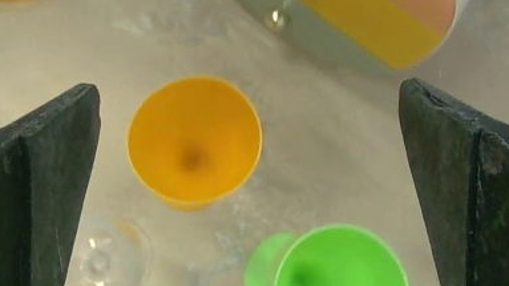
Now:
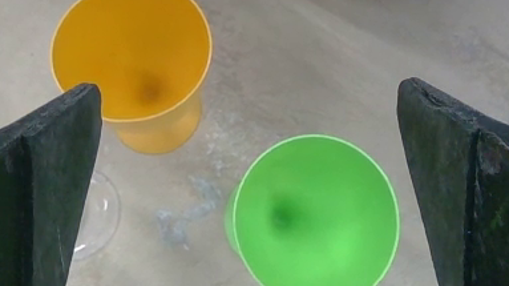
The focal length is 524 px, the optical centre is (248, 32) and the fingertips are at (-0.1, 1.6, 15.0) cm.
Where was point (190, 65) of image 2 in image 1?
[232, 146]
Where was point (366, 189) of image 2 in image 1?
[381, 270]
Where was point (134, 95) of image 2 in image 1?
[176, 162]
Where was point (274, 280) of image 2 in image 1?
out of view
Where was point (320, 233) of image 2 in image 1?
out of view
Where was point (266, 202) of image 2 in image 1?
[288, 269]
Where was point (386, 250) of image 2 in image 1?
out of view
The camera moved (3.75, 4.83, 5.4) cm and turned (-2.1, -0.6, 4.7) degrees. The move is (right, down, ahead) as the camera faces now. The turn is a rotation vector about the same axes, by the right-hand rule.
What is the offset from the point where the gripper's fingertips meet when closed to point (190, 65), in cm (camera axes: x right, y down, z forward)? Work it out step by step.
Same point in image 1: (232, 146)
Lens distortion: small
Corrected for the turn = (232, 146) rotated by (2.1, 0.6, -4.7) degrees = (246, 127)
Parallax in y = 127 − 65 = 62 px
Pixels from centre = 127 − 32 = 95 px
Depth = (focal length × move down − pixels from centre × move ahead) / parallax = (524 × 4.83 − 95 × 5.4) / 62 = (2530.92 − 513) / 62 = 2017.92 / 62 = 32.5 cm
Right of the camera = (x − centre x) × depth / focal length = (190 − 248) × 32.5 / 524 = -3.6 cm
Down from the camera = (y − centre y) × depth / focal length = (65 − 32) × 32.5 / 524 = 2.0 cm
From the fingertips = (right, down, depth) − fingertips = (-3.6, 2.0, 32.5) − (-0.1, 1.6, 15.0) = (-3.5, 0.4, 17.5) cm
If I closed now, would that point be between the fingertips? no
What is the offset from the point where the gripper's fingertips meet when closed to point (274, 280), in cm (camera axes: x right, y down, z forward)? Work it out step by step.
Same point in image 1: out of view, so can't triangulate
Depth by eye ≈ 26.1 cm
Right of the camera = (x − centre x) × depth / focal length = (274 − 248) × 26.1 / 524 = 1.3 cm
Down from the camera = (y − centre y) × depth / focal length = (280 − 32) × 26.1 / 524 = 12.4 cm
From the fingertips = (right, down, depth) − fingertips = (1.3, 12.4, 26.1) − (-0.1, 1.6, 15.0) = (1.4, 10.8, 11.1) cm
If I closed now, would that point be between the fingertips? no
